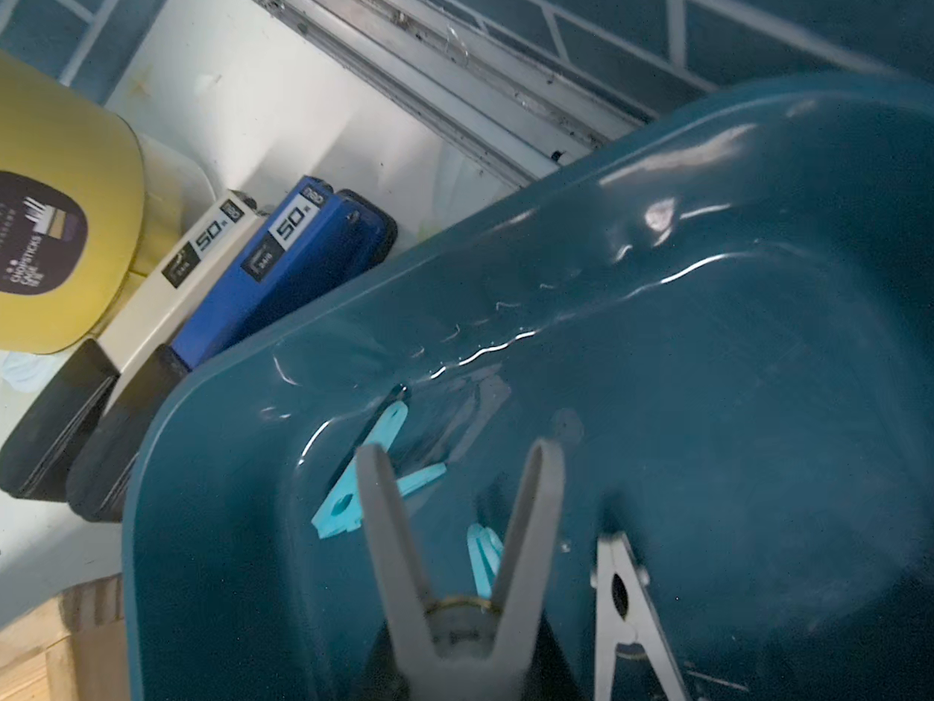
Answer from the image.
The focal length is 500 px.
Question: Tell me whether the grey-white clothespin @ [458, 606] is left or right of the teal tub @ [737, 233] in the image.
Answer: left

Question: The teal tub @ [737, 233] is the target. Which way does the teal-blue clothespin @ [341, 513] have to move in the image to reach it, right or left?
Answer: right

Question: The grey-white clothespin @ [458, 606] stays put; to reach it, must the teal tub @ [737, 233] move farther from the camera or closer to it?
Answer: closer

Question: In this wrist-camera image, is the teal-blue clothespin @ [341, 513] farther from the camera than the grey-white clothespin @ [458, 606] or closer to it?
Answer: farther

Question: Which way does the teal tub @ [737, 233] have to go in the picture to reach the grey-white clothespin @ [458, 606]? Up or down?
Answer: down

Question: On screen, must the teal-blue clothespin @ [341, 513] move down or up to reach the teal tub @ [737, 233]?
Answer: up

